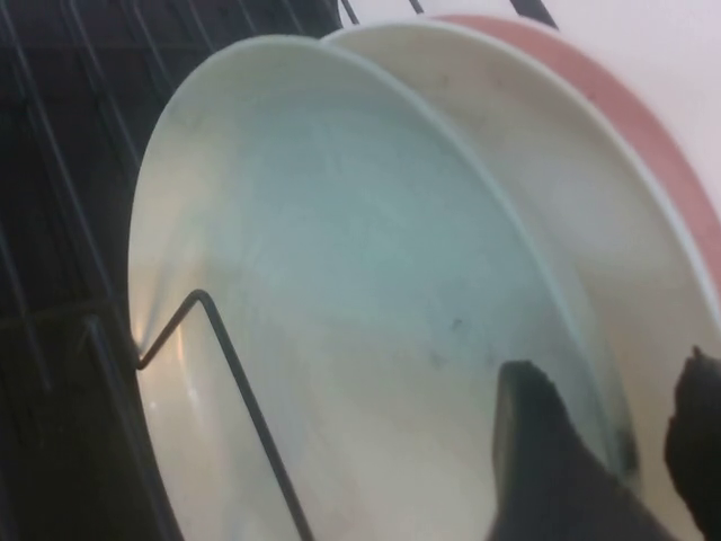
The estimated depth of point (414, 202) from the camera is 6 inches.
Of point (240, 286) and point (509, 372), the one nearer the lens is point (509, 372).
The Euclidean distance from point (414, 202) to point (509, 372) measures 2 inches.
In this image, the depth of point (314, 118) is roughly 6 inches.
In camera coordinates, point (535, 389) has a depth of 4 inches.
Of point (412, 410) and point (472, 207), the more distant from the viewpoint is point (412, 410).
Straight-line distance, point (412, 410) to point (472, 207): 2 inches.
